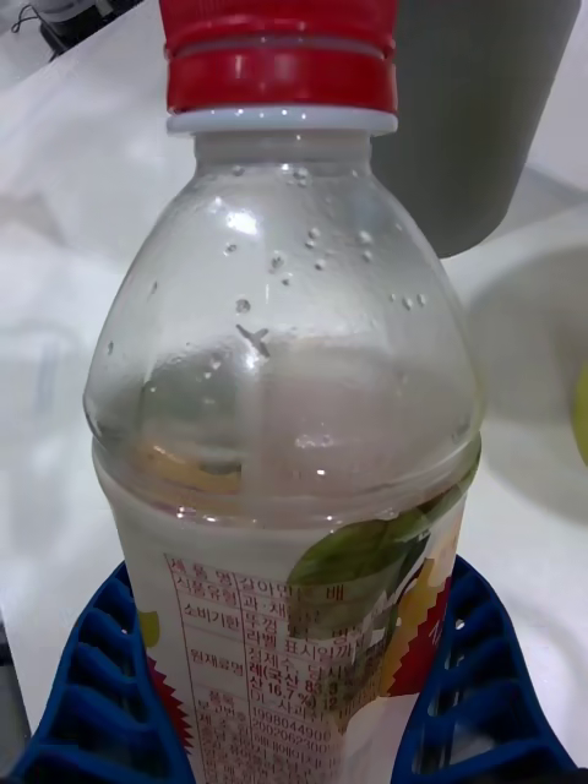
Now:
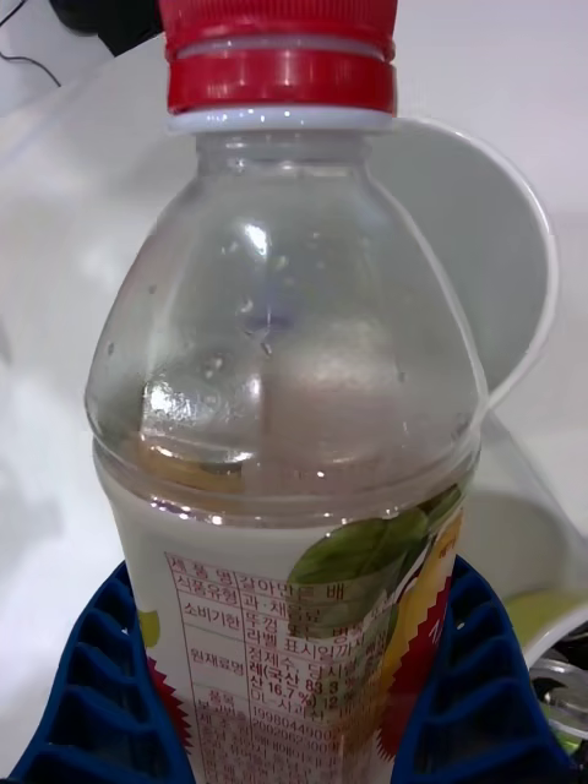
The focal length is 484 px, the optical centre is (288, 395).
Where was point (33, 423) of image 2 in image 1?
[92, 287]
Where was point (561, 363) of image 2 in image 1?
out of view
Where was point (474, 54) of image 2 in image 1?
out of view
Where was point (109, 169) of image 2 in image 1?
[145, 82]
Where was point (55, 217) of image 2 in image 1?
[98, 127]
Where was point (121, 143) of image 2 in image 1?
[154, 61]
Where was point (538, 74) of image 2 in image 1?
out of view
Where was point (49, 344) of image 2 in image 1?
[102, 222]
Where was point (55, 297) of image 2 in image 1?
[105, 185]
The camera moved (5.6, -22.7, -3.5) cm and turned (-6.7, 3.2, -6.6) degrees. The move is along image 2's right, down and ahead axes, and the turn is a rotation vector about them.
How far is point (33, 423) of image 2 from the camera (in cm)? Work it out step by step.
Match in image 1: (92, 287)
Lens distortion: small
With the camera's turn undone = (92, 287) rotated by (6.7, -3.2, 6.6) degrees = (70, 197)
Parallax in y = 197 − 423 = -226 px
Pixels from centre = 197 − 395 = -198 px
Depth = (focal length × move down − pixels from centre × move ahead) ÷ parallax = (484 × (-22.7) − (-198) × (-3.5)) ÷ (-226) = (-10986.8 − 693) ÷ (-226) = -11679.8 ÷ (-226) = 51.7 cm
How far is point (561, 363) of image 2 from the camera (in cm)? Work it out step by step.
Match in image 1: out of view, so can't triangulate
Depth ≈ 44.6 cm
